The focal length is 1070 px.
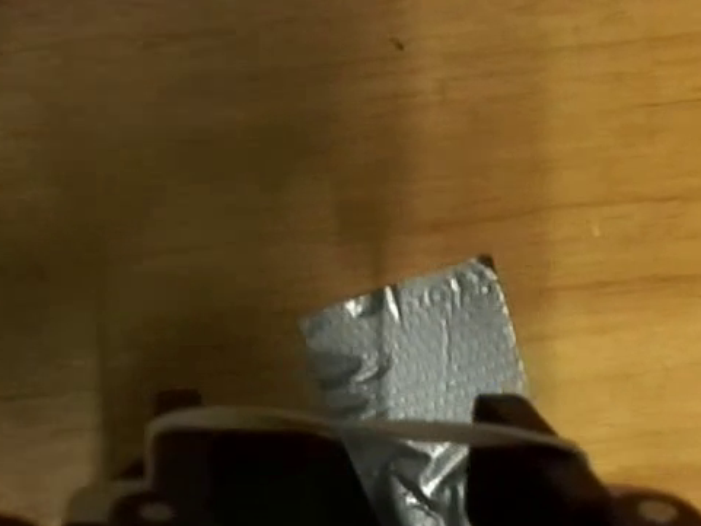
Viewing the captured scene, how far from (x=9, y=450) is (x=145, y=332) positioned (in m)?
0.044

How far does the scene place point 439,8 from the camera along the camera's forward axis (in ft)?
0.841

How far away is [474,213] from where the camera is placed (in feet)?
0.873

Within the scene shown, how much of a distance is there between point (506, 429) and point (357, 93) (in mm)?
115

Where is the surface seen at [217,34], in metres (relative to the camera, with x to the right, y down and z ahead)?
(-0.031, -0.052, 0.245)

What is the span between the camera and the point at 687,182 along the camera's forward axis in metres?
0.278

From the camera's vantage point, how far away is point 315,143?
254 millimetres

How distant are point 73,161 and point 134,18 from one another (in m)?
0.035

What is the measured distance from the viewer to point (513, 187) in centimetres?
26.7

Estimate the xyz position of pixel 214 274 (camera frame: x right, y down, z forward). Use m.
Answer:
(-0.032, 0.003, 0.253)

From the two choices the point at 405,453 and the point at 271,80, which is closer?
the point at 271,80

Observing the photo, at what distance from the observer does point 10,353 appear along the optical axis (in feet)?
0.801

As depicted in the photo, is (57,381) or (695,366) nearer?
(57,381)

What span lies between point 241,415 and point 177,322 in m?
0.028

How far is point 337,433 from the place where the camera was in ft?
0.870

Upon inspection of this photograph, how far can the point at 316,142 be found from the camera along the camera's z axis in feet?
0.834

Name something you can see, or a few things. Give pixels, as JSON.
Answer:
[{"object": "pale rubber band", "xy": [258, 415]}]
